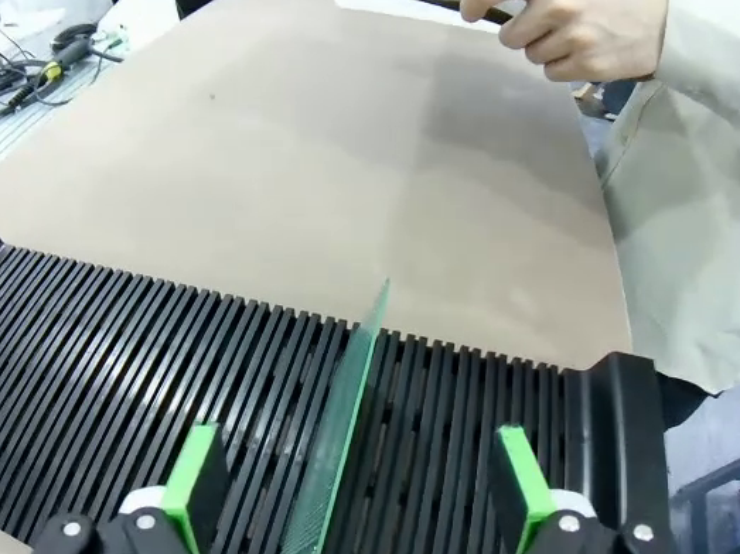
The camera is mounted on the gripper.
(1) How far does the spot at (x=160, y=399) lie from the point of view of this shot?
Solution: I'd estimate 24.6 cm.
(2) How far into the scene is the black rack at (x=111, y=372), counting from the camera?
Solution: Roughly 25.6 cm.
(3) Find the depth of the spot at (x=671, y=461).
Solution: Somewhere near 114.0 cm.
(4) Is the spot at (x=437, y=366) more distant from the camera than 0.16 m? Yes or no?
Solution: Yes.
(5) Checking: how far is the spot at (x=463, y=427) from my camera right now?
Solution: Around 25.4 cm.
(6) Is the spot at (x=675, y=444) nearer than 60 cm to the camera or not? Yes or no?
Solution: No.
